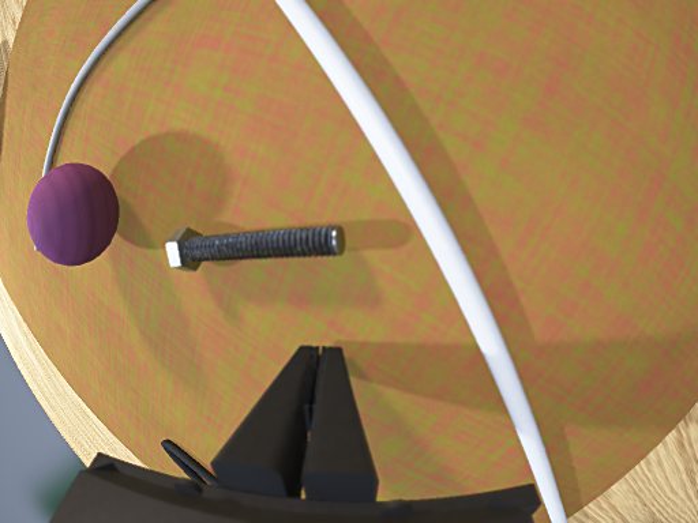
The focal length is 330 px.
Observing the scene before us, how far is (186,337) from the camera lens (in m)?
0.12

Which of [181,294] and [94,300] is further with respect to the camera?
[94,300]

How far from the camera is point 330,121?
0.08m

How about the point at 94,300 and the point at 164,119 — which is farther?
the point at 94,300

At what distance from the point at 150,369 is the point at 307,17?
156 mm

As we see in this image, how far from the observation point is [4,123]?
0.15 meters

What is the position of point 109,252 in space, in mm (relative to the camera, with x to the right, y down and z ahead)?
(-107, -4, 121)

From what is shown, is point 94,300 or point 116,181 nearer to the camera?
point 116,181

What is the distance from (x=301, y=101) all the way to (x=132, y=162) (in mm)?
74

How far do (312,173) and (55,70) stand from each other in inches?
7.08

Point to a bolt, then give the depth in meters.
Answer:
[254,245], 0.085 meters

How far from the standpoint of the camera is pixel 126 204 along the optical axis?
0.361 ft

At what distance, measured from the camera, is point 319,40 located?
0.07m

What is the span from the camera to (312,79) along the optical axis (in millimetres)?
78

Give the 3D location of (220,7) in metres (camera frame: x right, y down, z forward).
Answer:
(-0.041, -0.082, 0.078)

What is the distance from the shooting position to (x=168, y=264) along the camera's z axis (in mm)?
110

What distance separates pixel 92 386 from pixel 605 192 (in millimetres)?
284

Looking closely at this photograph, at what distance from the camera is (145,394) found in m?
0.14

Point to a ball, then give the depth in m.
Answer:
(72, 214), 0.082 m
